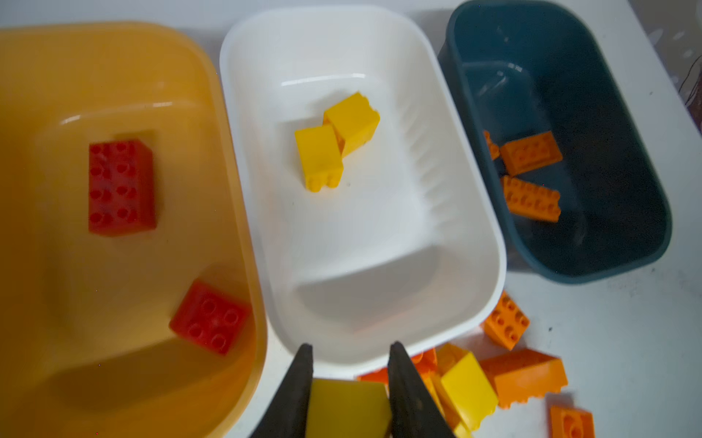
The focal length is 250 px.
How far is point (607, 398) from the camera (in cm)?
23.0
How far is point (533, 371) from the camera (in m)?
0.192
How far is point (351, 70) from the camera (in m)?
0.246
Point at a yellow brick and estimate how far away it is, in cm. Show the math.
Position in the image: (347, 407)
Endpoints: (309, 408), (390, 412)
Size in the image = sqrt((390 - 309)^2 + (412 - 408)^2) = 81 px
True size ≈ 2.6 cm
Depth = focal length * true size / size in the image = 250 * 2.6 / 81 = 8.0 cm
